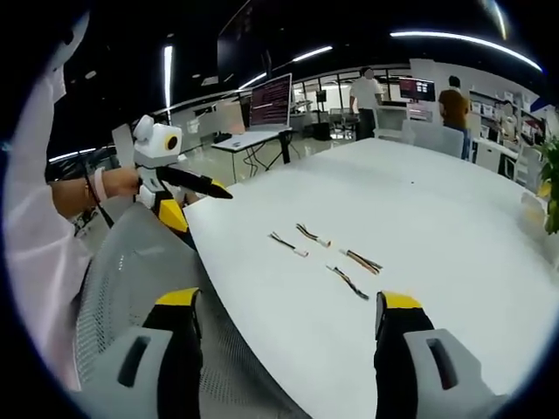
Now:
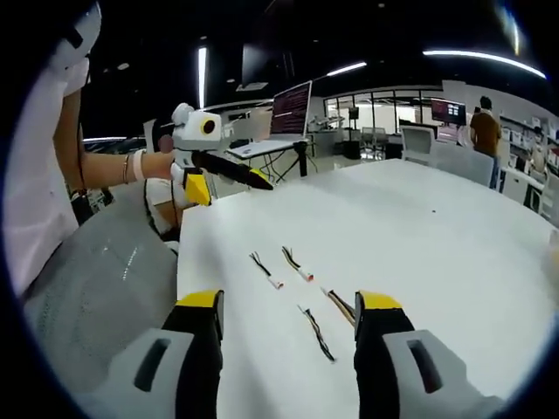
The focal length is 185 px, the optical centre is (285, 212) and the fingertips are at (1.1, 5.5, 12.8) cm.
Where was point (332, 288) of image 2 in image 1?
[348, 248]
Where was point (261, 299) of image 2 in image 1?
[291, 267]
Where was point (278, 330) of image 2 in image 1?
[317, 287]
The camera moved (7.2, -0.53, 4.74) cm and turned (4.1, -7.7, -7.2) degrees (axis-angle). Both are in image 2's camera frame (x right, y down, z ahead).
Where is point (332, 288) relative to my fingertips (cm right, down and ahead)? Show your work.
Same point in image 1: (348, 248)
Lens distortion: small
Corrected for the turn = (348, 248) rotated by (-4.1, 7.7, 7.2) degrees = (372, 274)
Disparity in x = 372 − 332 = 40 px
Pixels from centre = 372 − 285 = 87 px
Depth = (focal length × move right − pixels from centre × move ahead) ÷ disparity = (185 × 7.2 − 87 × 4.74) ÷ 40 = (1332 − 412.38) ÷ 40 = 919.62 ÷ 40 = 23.0 cm
Right of the camera ≈ 6.4 cm
Down from the camera ≈ 10.4 cm
Offset = (right, down, depth) − fingertips = (6.4, 10.4, 23.0) − (1.1, 5.5, 12.8) = (5.3, 4.9, 10.2) cm
Would closing now pinch that exact spot? no
